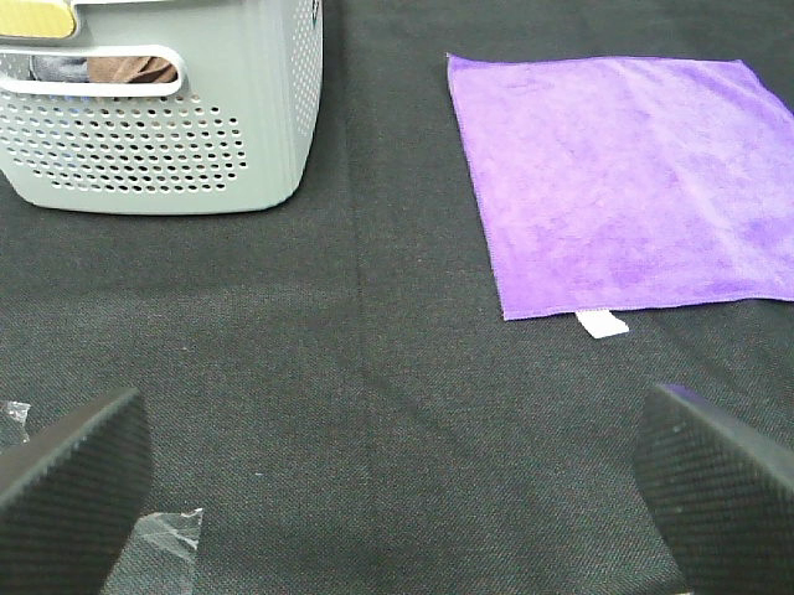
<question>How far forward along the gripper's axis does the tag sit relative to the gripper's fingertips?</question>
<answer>0.285 m</answer>
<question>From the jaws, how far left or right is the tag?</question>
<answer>right 0.150 m</answer>
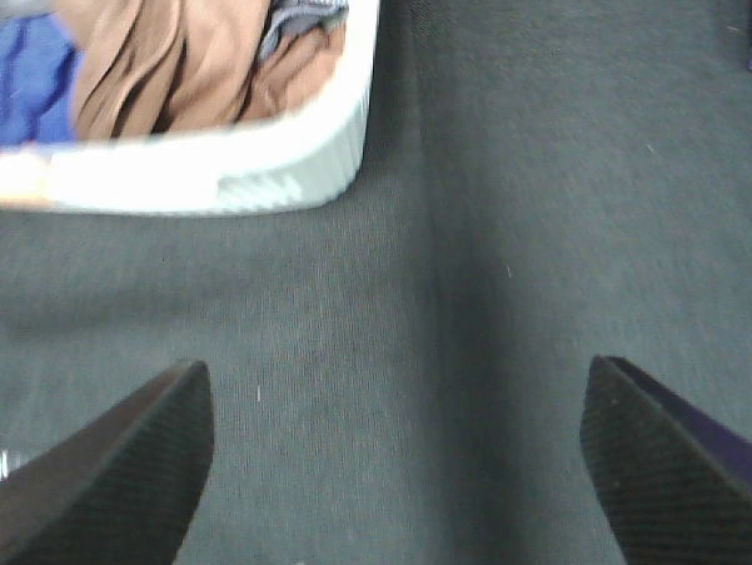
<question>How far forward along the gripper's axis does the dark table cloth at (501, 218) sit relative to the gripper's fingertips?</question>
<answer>0.291 m</answer>
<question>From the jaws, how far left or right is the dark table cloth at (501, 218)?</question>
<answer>right 0.074 m</answer>
